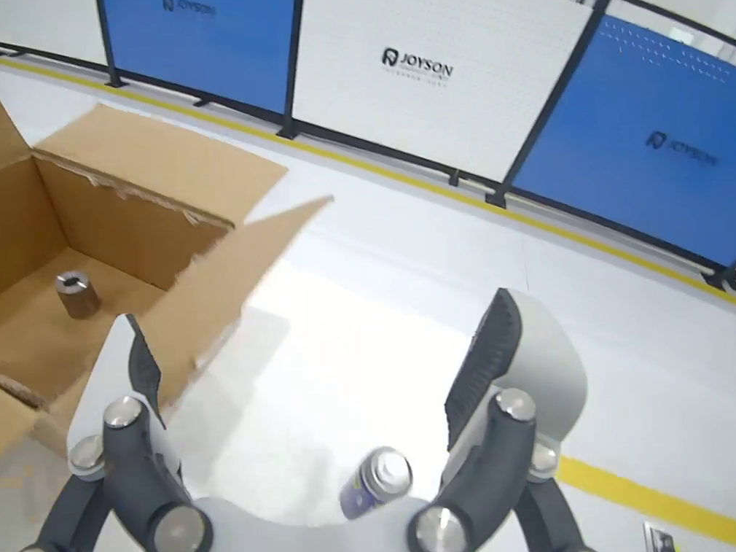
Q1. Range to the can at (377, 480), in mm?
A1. 275 millimetres

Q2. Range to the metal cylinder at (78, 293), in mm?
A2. 410 millimetres

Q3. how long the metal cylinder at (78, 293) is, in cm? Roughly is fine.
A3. 6 centimetres

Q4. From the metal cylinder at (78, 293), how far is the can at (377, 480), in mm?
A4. 384 millimetres

